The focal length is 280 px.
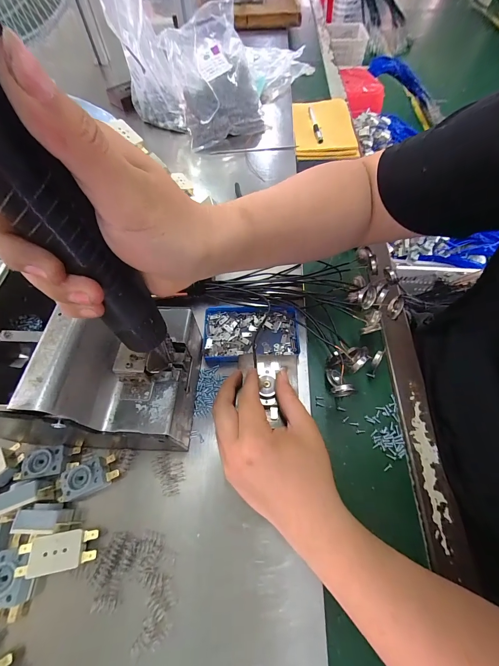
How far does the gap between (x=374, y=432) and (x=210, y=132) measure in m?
0.613

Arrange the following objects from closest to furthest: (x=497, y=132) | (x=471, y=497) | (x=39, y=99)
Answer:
(x=39, y=99), (x=497, y=132), (x=471, y=497)

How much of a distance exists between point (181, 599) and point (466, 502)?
27.7 centimetres

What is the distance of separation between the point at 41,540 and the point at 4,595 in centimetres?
4.3

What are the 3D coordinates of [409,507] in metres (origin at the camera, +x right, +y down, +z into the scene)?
(0.158, 0.173, 0.276)

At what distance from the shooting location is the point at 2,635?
228 mm

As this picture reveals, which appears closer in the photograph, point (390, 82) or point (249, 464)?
point (249, 464)

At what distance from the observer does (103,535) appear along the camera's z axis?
0.834 feet

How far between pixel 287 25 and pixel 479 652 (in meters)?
1.405

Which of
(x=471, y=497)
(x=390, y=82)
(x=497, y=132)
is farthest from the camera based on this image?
(x=390, y=82)

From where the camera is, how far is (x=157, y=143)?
0.630m

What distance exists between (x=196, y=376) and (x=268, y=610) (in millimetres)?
212

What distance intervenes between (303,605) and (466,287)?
3.643ft

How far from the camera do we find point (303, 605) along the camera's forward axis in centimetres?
22.2

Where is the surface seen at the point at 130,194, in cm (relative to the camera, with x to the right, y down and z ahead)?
(-5.1, -5.9, 12.0)

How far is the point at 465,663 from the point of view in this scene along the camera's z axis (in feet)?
0.569

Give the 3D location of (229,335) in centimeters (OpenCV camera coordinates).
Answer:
(-2.4, 0.3, 34.4)

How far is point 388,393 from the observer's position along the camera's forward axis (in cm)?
33.2

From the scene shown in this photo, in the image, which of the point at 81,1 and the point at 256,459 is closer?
the point at 256,459

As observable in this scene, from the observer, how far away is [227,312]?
0.356 m

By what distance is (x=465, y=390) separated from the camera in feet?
0.995

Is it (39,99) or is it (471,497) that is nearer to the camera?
(39,99)

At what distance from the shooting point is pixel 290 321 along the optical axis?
0.347m
